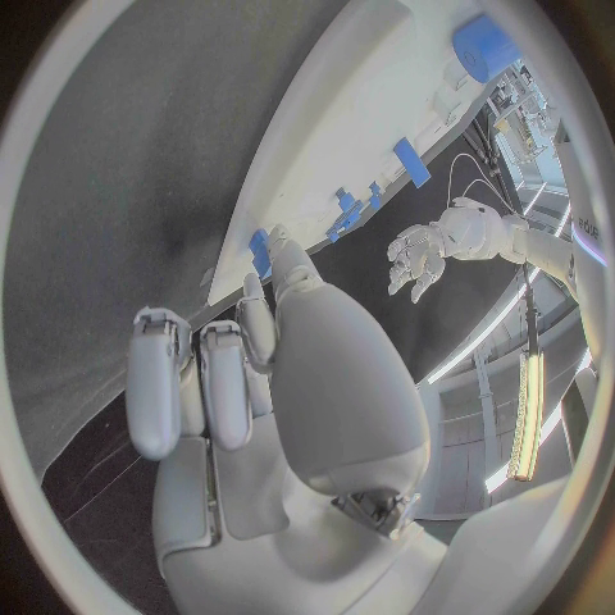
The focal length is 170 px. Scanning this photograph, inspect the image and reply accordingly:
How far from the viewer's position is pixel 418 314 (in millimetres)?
1026

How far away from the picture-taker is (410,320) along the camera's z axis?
3.449 feet

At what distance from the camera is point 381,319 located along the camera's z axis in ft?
3.597

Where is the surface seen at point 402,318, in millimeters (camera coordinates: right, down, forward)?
(687, 60, 1063)

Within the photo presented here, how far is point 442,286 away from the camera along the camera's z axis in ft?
3.050

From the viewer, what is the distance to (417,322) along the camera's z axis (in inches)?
40.96

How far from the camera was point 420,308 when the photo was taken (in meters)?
1.011

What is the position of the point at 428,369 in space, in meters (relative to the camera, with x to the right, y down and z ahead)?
(0.974, 0.384, 1.092)

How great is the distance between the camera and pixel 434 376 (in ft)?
6.307

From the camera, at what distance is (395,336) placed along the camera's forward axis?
110.3 cm

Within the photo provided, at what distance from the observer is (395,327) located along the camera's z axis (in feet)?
3.573

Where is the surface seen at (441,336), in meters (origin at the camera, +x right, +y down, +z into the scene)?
(1.009, 0.168, 1.009)
